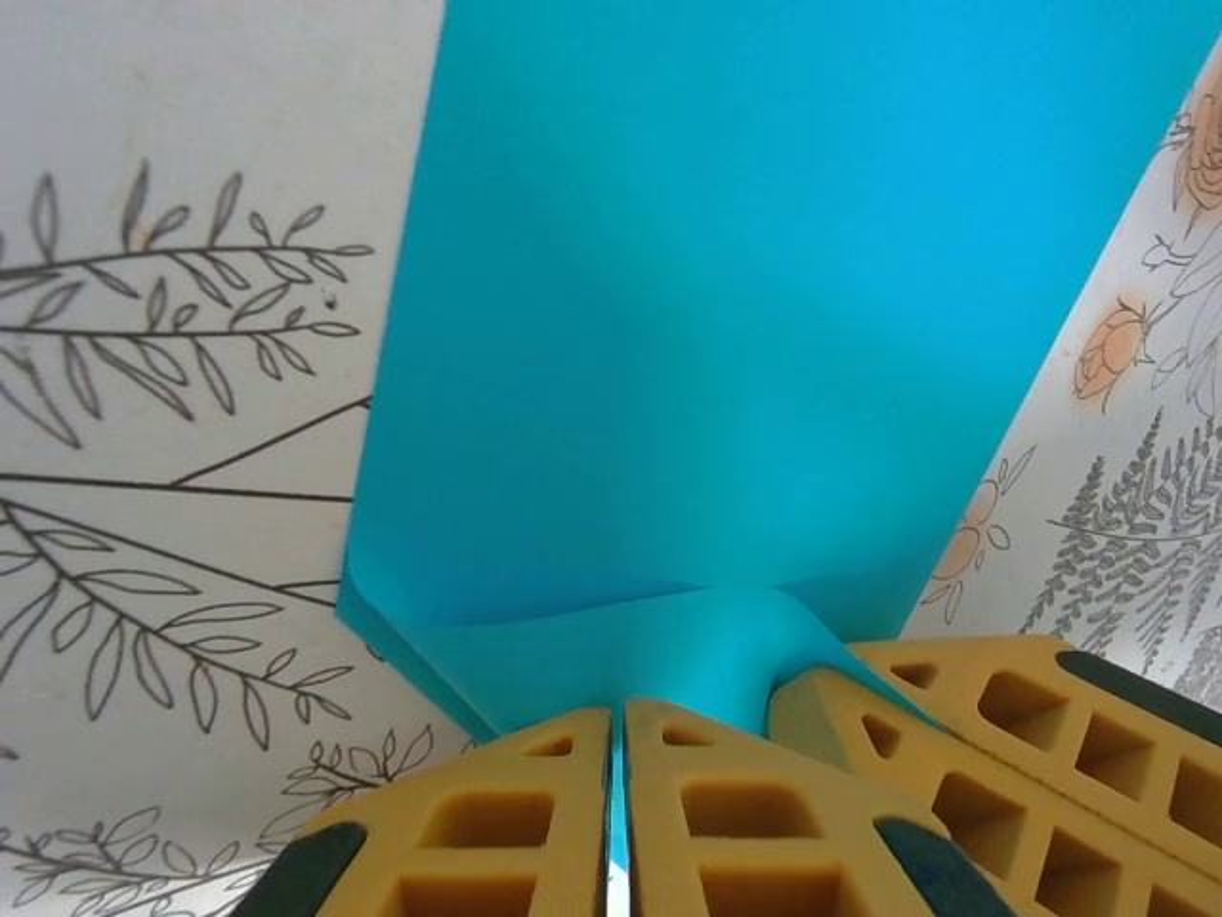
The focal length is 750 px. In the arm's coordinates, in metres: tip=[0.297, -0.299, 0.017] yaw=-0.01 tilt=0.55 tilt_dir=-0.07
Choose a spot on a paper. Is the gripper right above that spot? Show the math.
Paper: pixel (802, 230)
Where the gripper would land: (589, 702)
Offset right in the picture: about 0.028 m
Offset up in the picture: about 0.058 m
Picture right, in the arm's axes = (cos(yaw), sin(yaw)) = (cos(-0.01), sin(-0.01)) = (1.000, -0.010)
Picture up, in the arm's axes = (-sin(yaw), cos(yaw)) = (0.010, 1.000)
Move = offset right * picture right + offset up * picture up = 0.028 * (1.000, -0.010) + 0.058 * (0.010, 1.000) = (0.029, 0.058) m
New position = tip + move = (0.297, -0.299) + (0.029, 0.058) = (0.326, -0.241) m
Distance to move = sqrt(0.029^2 + 0.058^2) = 0.065 m
Lined up (within 0.02 m)? 0.065 >= 0.02, so no
